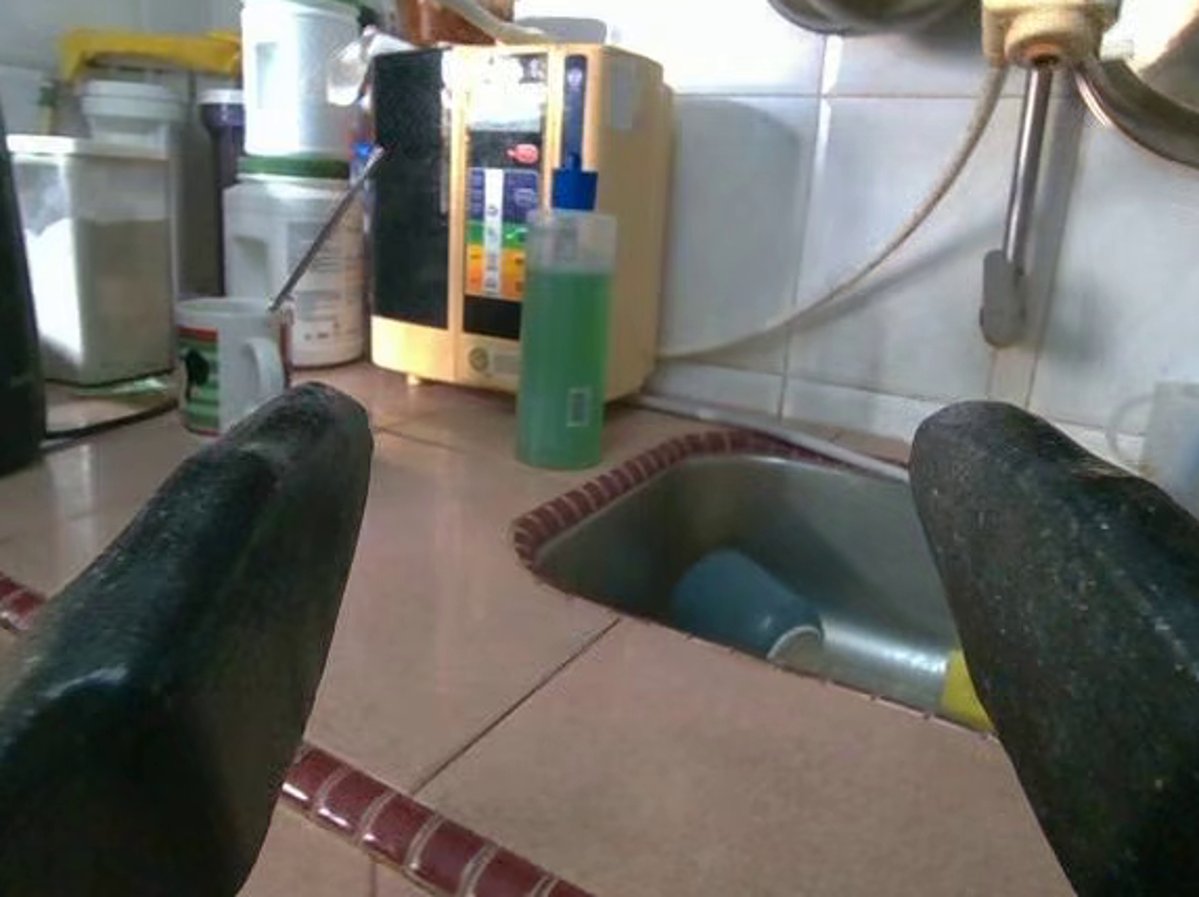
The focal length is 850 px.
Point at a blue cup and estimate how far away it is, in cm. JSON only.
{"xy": [729, 603], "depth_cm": 60.6}
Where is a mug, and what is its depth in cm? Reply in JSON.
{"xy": [231, 337], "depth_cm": 56.7}
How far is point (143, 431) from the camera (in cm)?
60.4
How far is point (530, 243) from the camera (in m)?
0.561
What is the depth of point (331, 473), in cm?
8.8
